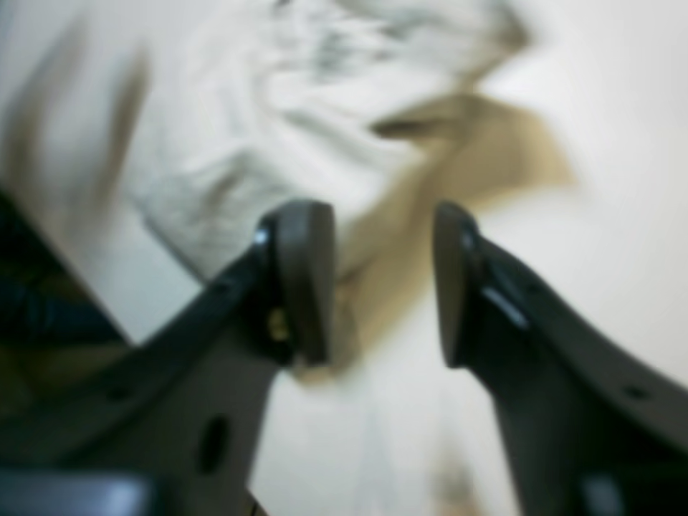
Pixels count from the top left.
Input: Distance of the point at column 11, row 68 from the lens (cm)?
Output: 42
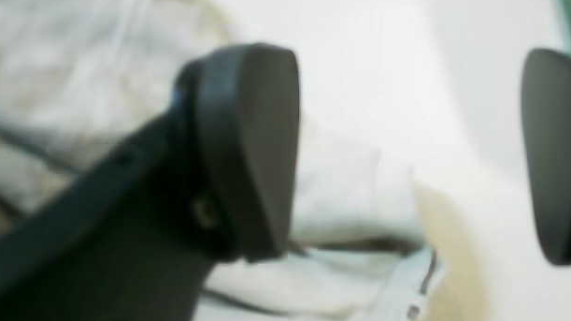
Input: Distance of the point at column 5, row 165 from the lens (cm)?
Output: 28
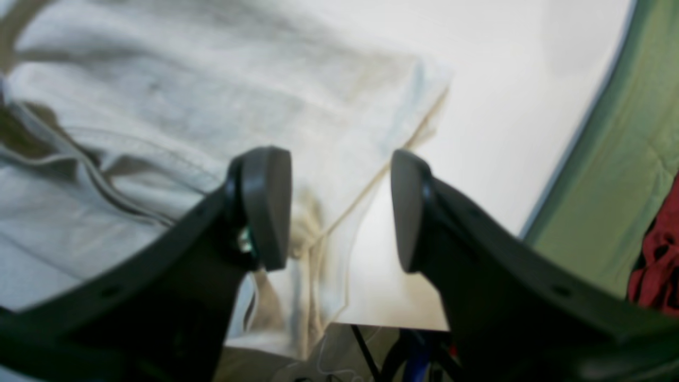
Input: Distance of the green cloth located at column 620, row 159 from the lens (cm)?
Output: 26
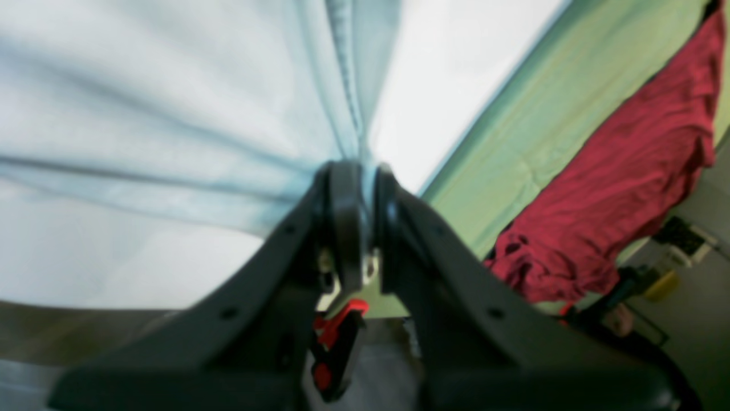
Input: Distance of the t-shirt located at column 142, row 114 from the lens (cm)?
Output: 13
